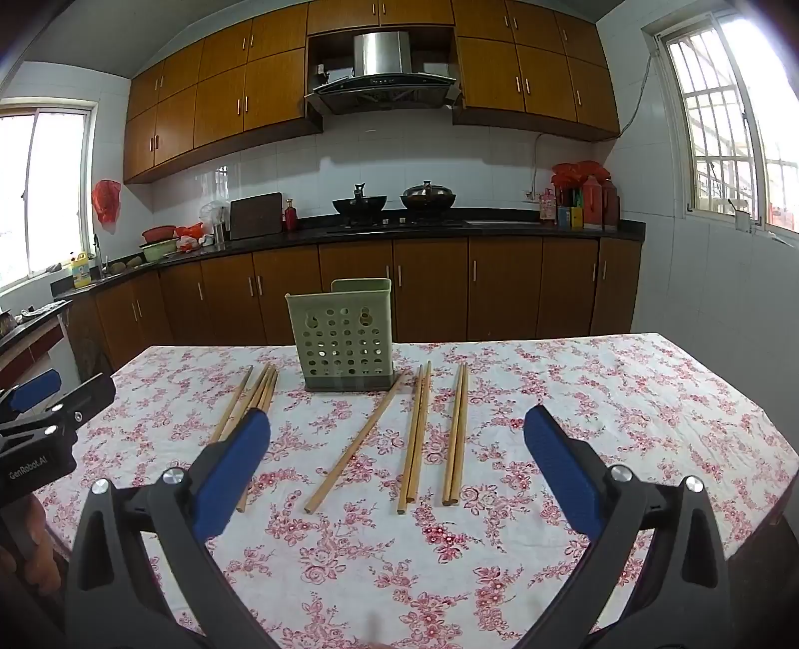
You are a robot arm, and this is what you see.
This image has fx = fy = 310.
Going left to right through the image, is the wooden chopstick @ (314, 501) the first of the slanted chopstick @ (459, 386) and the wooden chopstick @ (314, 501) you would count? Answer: yes
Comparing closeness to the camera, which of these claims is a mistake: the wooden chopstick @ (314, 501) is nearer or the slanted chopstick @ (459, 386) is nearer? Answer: the slanted chopstick is nearer
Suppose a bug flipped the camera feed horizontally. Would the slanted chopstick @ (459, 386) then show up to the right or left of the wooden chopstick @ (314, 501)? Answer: left
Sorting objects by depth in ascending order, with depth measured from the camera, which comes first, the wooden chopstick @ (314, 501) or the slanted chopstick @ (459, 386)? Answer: the wooden chopstick
